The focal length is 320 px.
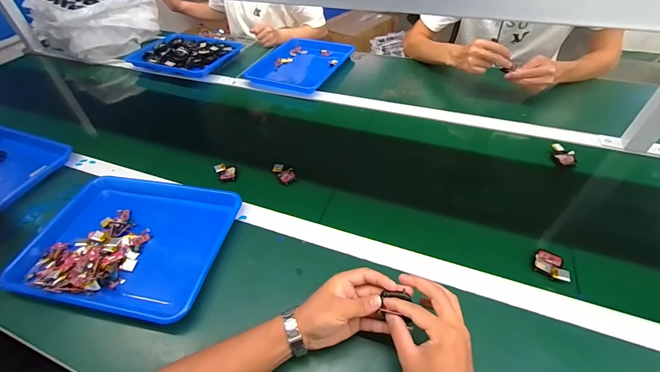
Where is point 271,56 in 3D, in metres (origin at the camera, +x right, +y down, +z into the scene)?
(-0.193, -0.421, 1.029)

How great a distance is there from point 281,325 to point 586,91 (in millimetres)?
1010

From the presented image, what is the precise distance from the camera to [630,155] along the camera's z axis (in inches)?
28.24

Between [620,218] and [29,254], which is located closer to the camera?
[29,254]

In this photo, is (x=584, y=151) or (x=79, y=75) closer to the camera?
(x=584, y=151)

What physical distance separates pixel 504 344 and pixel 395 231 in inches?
10.13

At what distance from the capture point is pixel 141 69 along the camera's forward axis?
1004mm

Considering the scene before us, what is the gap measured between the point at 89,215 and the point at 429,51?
92.9cm

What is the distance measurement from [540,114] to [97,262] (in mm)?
1145

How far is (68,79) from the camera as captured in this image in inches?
46.35

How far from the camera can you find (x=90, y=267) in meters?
0.48

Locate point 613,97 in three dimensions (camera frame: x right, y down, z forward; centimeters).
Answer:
(73.6, -23.0, 86.1)

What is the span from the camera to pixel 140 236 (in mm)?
546

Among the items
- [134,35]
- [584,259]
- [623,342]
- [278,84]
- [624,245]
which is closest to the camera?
[623,342]

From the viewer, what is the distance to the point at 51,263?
19.99 inches

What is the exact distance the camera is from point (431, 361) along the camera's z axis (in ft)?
1.09

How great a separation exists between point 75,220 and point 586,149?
110.2 cm

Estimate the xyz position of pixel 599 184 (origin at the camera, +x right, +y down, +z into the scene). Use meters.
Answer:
(0.615, -0.003, 0.756)

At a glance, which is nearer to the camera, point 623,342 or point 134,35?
point 623,342

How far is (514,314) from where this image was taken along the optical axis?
446 mm

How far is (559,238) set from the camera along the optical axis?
0.84 metres

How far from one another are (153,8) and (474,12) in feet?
4.03

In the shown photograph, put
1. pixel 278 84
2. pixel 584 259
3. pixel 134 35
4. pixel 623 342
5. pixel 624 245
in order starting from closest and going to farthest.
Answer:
pixel 623 342 < pixel 584 259 < pixel 624 245 < pixel 278 84 < pixel 134 35
